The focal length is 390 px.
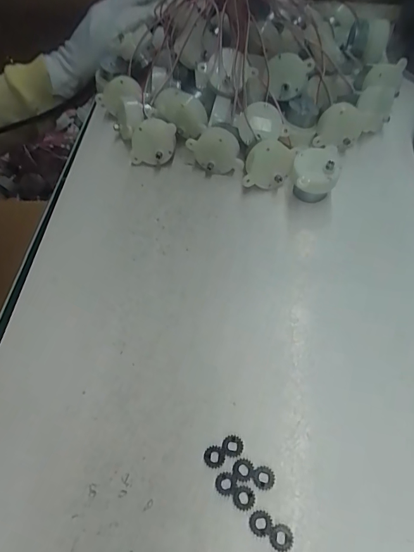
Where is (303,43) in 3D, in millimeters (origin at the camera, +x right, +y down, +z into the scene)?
(68, -163, 276)

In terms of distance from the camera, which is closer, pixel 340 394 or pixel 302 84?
pixel 340 394

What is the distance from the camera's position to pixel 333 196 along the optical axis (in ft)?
0.908

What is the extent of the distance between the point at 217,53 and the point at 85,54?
5.35 inches

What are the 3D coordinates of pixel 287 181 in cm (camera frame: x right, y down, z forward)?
(5.8, -6.8, 28.4)

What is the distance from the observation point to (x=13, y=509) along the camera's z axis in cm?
19.0

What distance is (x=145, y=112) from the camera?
0.306 m

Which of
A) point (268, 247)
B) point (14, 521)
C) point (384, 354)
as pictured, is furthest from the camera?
point (268, 247)

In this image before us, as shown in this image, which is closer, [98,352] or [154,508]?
[154,508]

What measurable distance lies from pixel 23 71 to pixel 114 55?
101 millimetres

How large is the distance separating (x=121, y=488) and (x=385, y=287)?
7.52 inches

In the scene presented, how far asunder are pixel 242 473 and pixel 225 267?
0.122m

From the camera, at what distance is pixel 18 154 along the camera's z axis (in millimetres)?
535

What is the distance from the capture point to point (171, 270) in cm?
25.9

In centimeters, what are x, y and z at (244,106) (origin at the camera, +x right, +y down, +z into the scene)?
(2.7, -12.2, 28.1)

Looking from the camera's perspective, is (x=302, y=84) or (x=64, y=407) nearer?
(x=64, y=407)

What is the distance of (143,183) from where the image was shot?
0.302m

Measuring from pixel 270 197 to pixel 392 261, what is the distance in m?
0.093

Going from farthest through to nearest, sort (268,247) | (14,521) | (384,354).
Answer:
1. (268,247)
2. (384,354)
3. (14,521)

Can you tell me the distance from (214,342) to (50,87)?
310 mm

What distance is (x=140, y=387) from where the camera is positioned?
0.217m

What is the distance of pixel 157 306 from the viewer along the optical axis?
0.796ft

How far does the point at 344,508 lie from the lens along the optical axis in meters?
0.184
